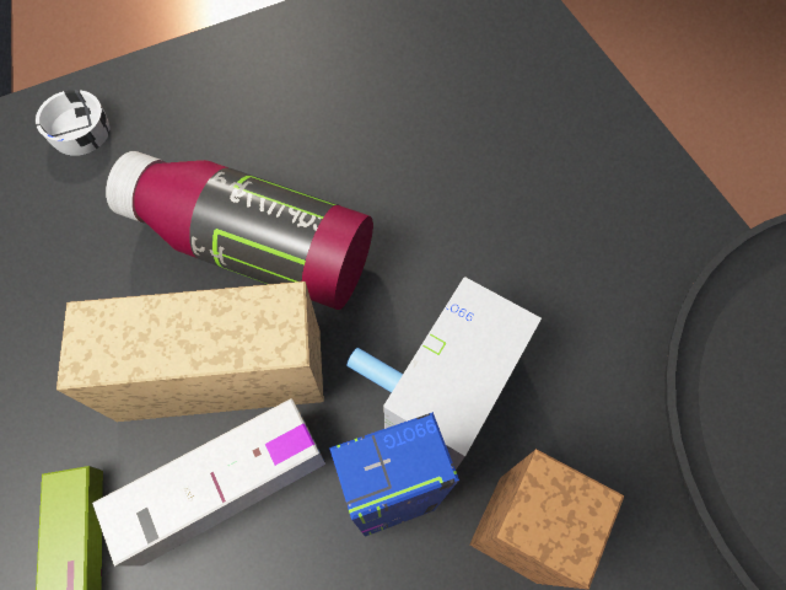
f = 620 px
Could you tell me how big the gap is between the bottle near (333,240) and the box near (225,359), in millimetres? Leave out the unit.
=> 6
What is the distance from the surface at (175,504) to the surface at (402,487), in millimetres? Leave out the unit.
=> 106
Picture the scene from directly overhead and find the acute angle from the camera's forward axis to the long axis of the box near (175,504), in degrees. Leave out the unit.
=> 60
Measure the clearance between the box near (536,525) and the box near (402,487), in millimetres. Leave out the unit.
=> 18
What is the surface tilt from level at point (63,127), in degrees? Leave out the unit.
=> 0
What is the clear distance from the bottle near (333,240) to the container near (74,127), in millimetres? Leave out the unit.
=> 41
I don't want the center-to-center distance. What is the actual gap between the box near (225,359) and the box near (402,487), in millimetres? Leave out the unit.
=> 38
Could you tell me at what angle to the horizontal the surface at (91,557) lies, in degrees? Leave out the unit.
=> 88
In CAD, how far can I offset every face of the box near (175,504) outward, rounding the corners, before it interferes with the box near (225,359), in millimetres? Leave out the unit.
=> 4
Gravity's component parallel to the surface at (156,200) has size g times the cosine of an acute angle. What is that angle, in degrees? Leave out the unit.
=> 51
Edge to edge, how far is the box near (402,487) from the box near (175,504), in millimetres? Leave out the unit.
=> 14
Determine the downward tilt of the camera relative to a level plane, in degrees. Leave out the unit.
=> 66
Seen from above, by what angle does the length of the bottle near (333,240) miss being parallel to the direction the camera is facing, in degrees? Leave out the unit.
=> 70
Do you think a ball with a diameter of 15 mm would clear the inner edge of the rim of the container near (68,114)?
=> yes
